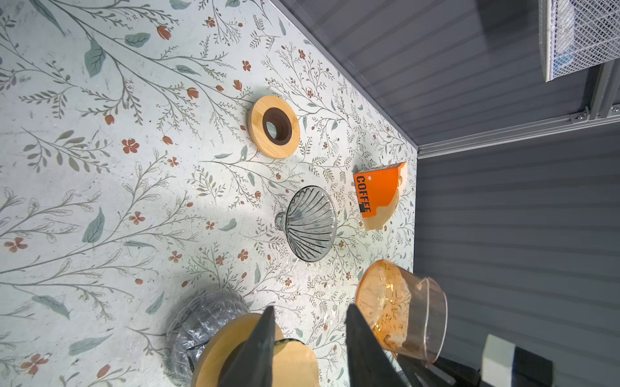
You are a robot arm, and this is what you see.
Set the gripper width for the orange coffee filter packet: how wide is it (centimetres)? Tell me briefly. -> Around 10.7 centimetres across.
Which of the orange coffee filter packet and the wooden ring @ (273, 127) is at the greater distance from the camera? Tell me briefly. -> The orange coffee filter packet, I'd say.
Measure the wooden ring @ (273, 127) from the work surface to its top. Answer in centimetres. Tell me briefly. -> It stands 2.7 centimetres high.
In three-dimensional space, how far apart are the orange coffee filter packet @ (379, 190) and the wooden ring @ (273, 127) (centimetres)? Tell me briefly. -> It comes to 28.0 centimetres.
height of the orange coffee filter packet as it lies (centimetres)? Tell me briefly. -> It's 11.3 centimetres tall.
